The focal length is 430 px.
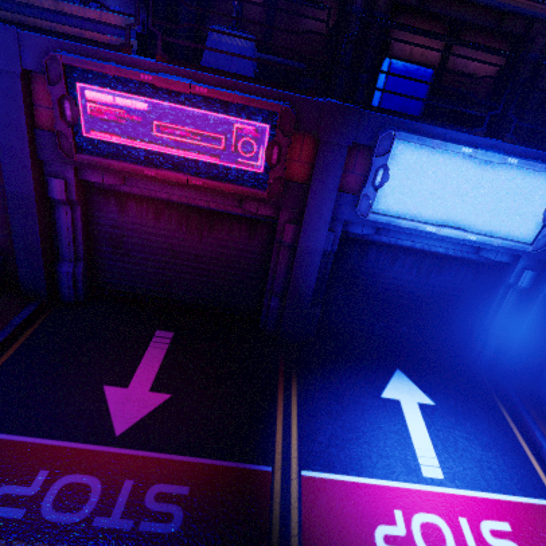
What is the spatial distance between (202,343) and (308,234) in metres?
3.14

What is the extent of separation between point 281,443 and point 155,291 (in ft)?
15.9

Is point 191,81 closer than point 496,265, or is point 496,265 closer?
point 191,81

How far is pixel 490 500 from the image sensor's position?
6.32 meters

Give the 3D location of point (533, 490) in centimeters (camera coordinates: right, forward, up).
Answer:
(446, 664, -373)

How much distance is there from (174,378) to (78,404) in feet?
5.26

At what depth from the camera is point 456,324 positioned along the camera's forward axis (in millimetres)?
10019

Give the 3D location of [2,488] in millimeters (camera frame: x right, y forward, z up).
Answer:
(-3452, 5463, -2795)

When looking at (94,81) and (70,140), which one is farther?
(70,140)

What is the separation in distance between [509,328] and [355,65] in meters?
8.32

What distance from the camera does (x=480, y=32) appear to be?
12.5 meters

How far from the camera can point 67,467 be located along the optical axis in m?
5.87

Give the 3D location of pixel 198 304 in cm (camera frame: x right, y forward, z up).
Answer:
(-169, 1011, -80)

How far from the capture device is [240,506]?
566 cm

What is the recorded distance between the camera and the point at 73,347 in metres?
8.22

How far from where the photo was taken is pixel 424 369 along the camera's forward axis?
9.42 metres

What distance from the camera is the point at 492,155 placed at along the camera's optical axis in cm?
718

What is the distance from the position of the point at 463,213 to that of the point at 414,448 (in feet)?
14.3

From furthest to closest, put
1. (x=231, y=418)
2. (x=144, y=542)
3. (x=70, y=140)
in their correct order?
(x=70, y=140)
(x=231, y=418)
(x=144, y=542)

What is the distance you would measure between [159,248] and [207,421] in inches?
163

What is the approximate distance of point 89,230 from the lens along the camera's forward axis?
31.1ft

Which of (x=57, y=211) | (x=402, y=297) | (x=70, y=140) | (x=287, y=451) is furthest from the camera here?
(x=402, y=297)

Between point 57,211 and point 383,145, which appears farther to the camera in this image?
point 57,211
